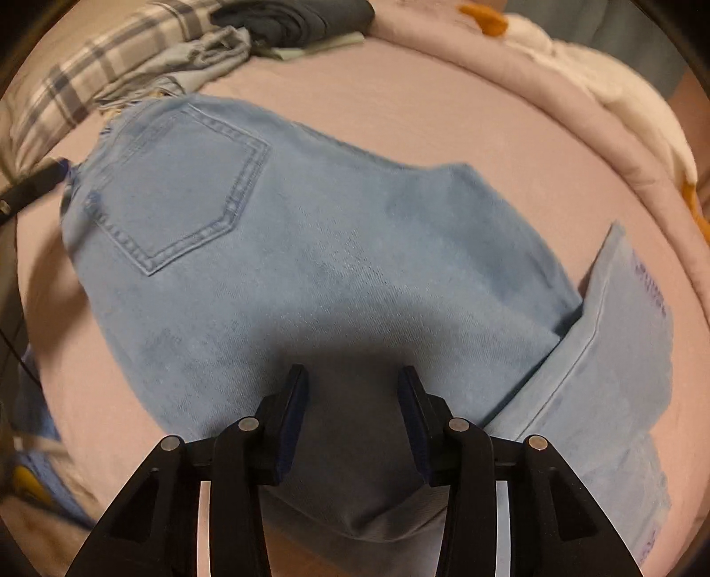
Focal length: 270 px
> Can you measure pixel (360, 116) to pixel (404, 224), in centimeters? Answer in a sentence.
The distance of pixel (360, 116) from pixel (404, 224) is about 12.2 centimeters.
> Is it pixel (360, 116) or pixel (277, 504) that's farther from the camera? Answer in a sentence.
Of the two, pixel (360, 116) and pixel (277, 504), the farther is pixel (360, 116).
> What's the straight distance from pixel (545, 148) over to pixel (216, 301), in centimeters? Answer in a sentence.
As the crow flies, pixel (545, 148) to pixel (216, 301) is 33.4 centimeters.
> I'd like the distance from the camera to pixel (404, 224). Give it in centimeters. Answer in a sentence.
The depth of pixel (404, 224) is 13.6 centimeters.
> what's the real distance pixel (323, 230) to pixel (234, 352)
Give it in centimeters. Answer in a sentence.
Pixel (323, 230) and pixel (234, 352) sit about 7.1 centimeters from each other.
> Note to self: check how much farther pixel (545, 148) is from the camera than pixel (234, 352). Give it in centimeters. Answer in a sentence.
Taking pixel (234, 352) as the reference, pixel (545, 148) is farther away by 10.3 centimeters.
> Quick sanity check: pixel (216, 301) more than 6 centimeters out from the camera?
yes
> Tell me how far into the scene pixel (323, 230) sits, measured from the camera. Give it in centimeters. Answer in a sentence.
The estimated depth of pixel (323, 230) from the camera is 12.9 centimeters.
